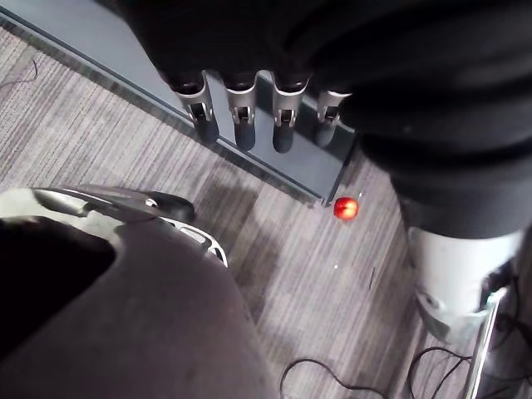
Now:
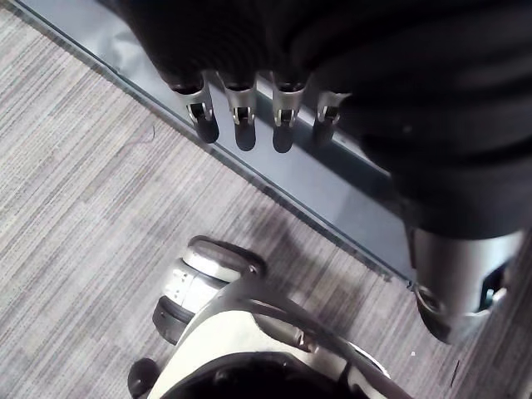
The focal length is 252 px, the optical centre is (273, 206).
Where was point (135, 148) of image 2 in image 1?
[14, 89]
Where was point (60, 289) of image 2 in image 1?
out of view
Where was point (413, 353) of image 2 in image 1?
[336, 266]
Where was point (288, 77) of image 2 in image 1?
on the gripper
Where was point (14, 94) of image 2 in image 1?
out of view
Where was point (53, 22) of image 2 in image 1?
out of view
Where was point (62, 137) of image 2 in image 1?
out of view
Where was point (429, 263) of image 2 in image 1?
on the gripper
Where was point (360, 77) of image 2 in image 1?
on the gripper
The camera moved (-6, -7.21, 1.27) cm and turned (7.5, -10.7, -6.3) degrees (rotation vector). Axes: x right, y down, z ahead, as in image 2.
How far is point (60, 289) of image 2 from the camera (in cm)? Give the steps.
In image 1: out of view, so can't triangulate
Depth ≈ 52.8 cm
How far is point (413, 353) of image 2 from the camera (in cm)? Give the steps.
In image 1: (336, 266)
Lens distortion: small
Corrected for the turn = (336, 266) rotated by (-7.5, 10.7, 6.3) degrees = (383, 318)
Disparity in y = 318 - 353 = -35 px
Pixels from centre = 318 - 206 = 112 px
Depth = (focal length * move down - pixels from centre * move ahead) / disparity = (252 * (-7.21) - 112 * 1.27) / (-35) = (-1816.92 - 142.24) / (-35) = -1959.16 / (-35) = 56.0 cm
